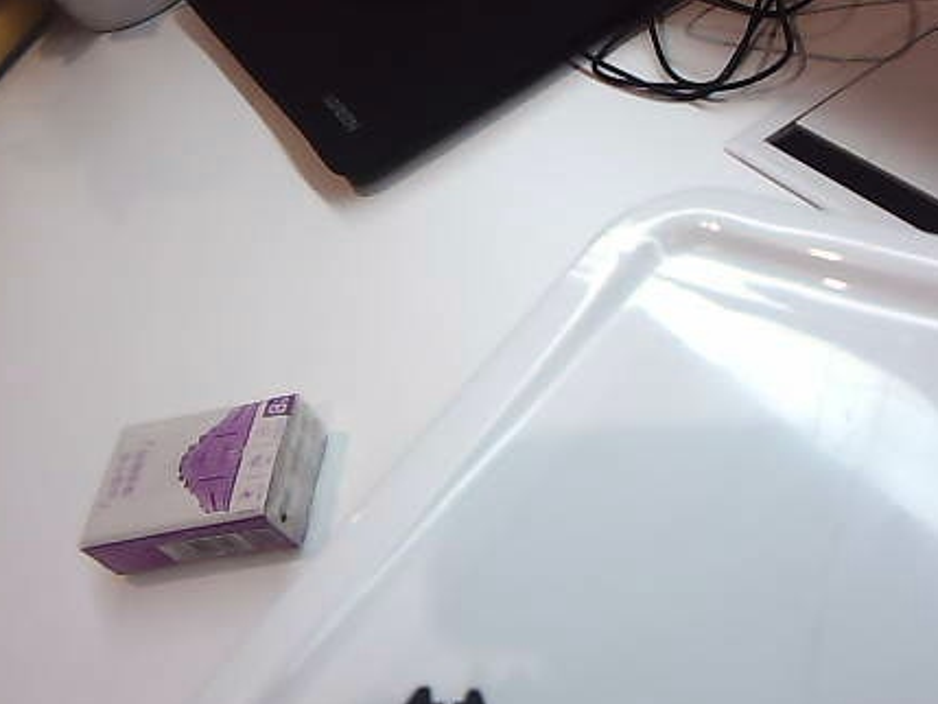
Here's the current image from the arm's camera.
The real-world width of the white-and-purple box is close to 5 cm.
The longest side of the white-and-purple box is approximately 8 cm.
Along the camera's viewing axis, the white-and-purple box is 35 cm out.
